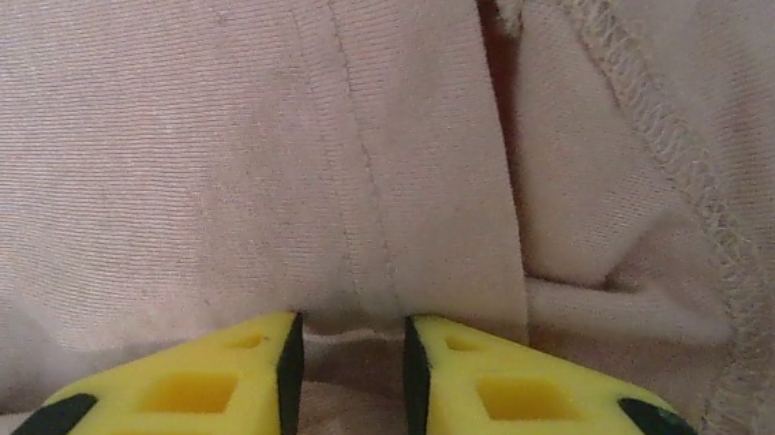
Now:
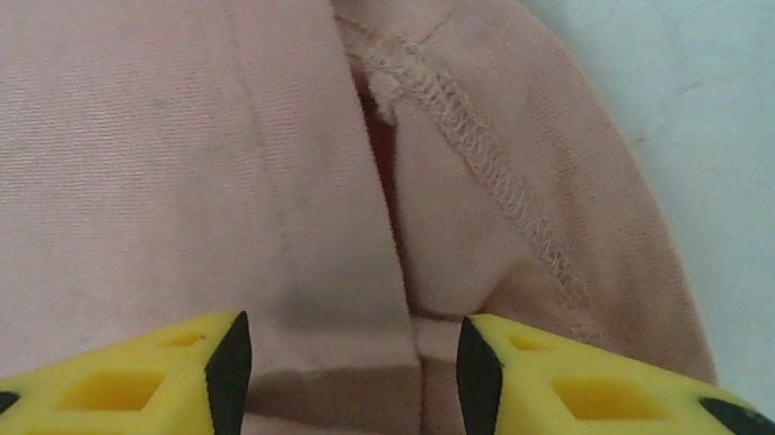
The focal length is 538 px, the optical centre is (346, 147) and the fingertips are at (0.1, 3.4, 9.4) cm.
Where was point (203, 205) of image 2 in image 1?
[274, 140]
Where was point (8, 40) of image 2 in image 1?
out of view
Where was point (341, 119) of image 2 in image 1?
[449, 27]
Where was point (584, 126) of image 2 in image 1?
out of view
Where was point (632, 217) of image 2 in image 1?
out of view
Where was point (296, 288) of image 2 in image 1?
[385, 244]
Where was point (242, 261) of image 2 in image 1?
[319, 208]
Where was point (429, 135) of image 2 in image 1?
[566, 47]
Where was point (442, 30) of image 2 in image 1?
out of view
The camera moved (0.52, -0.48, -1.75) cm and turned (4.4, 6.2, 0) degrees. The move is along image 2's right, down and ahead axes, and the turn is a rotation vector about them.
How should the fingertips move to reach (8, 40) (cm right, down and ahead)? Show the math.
In image 1: out of view, so can't triangulate
Depth by eye ~ 10.6 cm
Right of the camera = (x - centre x) * depth / focal length = (8 - 346) * 10.6 / 538 = -6.7 cm
Down from the camera = (y - centre y) * depth / focal length = (40 - 147) * 10.6 / 538 = -2.1 cm
Offset = (right, down, depth) - fingertips = (-6.7, -2.1, 10.6) - (0.1, 3.4, 9.4) = (-6.8, -5.5, 1.2) cm
Between the fingers? no
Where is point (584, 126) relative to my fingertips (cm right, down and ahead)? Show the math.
In image 1: out of view, so can't triangulate
Depth by eye ~ 9.2 cm
Right of the camera = (x - centre x) * depth / focal length = (584 - 346) * 9.2 / 538 = 4.1 cm
Down from the camera = (y - centre y) * depth / focal length = (126 - 147) * 9.2 / 538 = -0.4 cm
Offset = (right, down, depth) - fingertips = (4.1, -0.4, 9.2) - (0.1, 3.4, 9.4) = (4.0, -3.8, -0.2) cm
Between the fingers? no
